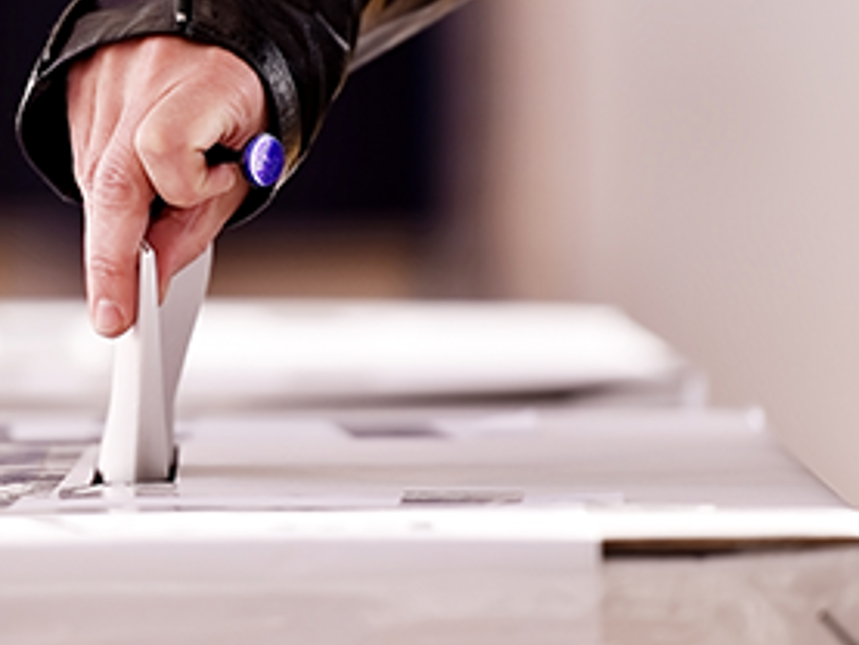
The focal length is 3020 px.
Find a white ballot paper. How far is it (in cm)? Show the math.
Location: (150, 376)
Edges: (125, 485), (206, 249)
Apparent size = sqrt((206 - 125)^2 + (485 - 249)^2) = 250 px
Real size: about 8.8 cm
Depth = focal length * real size / apparent size = 3020 * 8.8 / 250 = 106.3 cm
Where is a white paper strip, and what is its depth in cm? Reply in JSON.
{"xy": [159, 631], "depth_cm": 93.2}
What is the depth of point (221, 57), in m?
1.06
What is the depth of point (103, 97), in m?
1.06
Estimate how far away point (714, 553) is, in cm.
92.6
